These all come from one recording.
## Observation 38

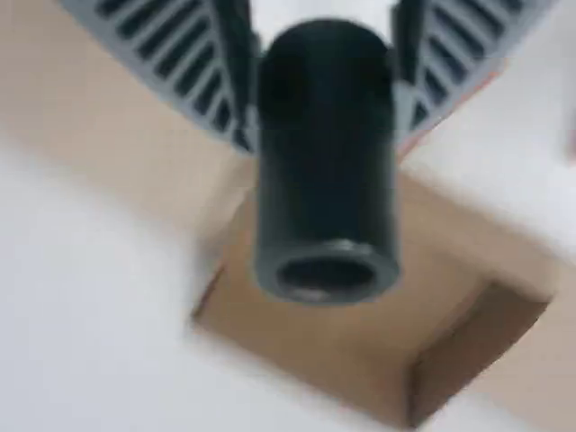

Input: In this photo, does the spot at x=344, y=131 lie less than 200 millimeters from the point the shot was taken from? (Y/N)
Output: Y
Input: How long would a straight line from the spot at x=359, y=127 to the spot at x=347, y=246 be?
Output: roughly 33 millimeters
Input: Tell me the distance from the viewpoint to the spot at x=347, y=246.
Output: roughly 97 millimeters
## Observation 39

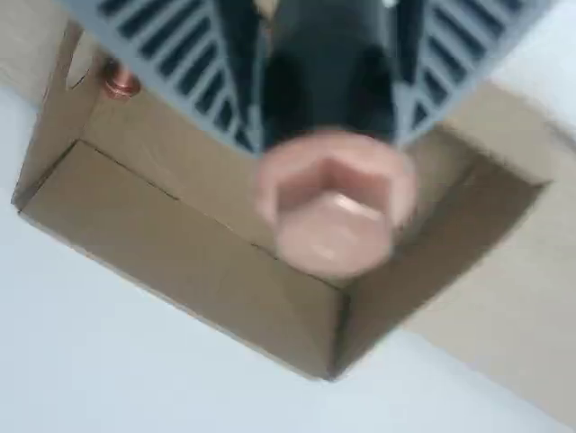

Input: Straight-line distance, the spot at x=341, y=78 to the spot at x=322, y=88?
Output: roughly 6 millimeters
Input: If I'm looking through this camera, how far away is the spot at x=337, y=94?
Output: roughly 97 millimeters
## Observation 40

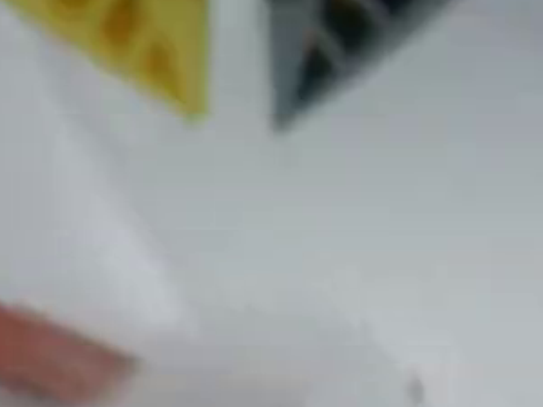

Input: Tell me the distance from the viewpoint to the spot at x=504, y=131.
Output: roughly 189 millimeters
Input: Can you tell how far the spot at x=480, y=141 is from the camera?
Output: roughly 190 millimeters
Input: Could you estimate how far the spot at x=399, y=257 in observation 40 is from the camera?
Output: roughly 202 millimeters
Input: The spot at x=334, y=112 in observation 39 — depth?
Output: roughly 95 millimeters
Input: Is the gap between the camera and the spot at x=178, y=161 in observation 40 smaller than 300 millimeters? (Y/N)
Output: Y
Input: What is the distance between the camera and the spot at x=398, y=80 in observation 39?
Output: roughly 106 millimeters
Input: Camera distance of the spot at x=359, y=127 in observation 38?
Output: roughly 108 millimeters
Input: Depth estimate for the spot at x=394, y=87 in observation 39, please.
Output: roughly 106 millimeters
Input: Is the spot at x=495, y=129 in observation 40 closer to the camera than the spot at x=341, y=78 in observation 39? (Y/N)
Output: N
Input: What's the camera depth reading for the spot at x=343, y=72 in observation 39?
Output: roughly 101 millimeters
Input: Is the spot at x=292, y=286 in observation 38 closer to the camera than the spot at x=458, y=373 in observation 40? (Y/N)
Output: Y
